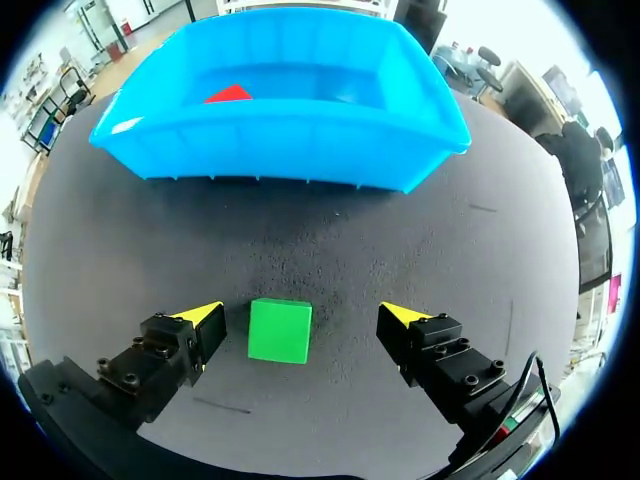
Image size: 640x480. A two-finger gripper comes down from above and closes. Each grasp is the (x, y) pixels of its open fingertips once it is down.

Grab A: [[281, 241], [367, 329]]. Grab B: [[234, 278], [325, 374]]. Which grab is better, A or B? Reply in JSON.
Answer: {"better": "B", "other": "slips"}

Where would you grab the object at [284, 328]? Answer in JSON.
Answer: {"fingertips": [[238, 317], [328, 331]]}

